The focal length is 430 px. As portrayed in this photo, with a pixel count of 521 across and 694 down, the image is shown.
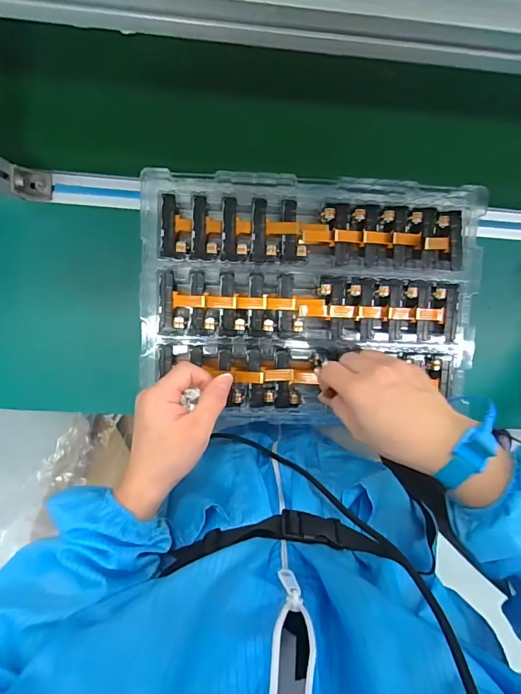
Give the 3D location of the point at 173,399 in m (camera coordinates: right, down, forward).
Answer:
(-0.084, 0.050, 0.411)

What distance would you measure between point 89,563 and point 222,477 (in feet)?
0.510

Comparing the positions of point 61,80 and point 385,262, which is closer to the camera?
point 385,262

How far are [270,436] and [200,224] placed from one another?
283mm

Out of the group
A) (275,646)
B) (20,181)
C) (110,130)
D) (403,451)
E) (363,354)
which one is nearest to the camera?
(275,646)

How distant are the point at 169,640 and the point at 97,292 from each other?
56.8 cm

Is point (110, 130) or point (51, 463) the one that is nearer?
point (110, 130)

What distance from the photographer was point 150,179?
45.8cm

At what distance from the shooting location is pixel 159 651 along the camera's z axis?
0.255 m

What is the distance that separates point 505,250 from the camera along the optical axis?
0.695 metres

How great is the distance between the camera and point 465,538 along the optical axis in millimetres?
359

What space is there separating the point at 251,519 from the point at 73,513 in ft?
0.534

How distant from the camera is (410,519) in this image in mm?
495

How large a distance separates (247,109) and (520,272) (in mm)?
541

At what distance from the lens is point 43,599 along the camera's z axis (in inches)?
14.74

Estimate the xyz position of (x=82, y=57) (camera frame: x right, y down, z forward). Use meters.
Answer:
(-0.246, -0.401, 0.592)

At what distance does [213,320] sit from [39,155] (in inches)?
15.47

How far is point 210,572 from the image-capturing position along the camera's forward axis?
318 millimetres

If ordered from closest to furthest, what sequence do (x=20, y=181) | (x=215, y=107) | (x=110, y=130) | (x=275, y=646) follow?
(x=275, y=646), (x=20, y=181), (x=110, y=130), (x=215, y=107)

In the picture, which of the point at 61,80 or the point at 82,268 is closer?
the point at 61,80

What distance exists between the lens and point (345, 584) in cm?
28.1

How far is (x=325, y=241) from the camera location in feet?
1.574

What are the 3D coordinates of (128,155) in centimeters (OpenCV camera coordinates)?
(-21.8, -31.7, 71.0)
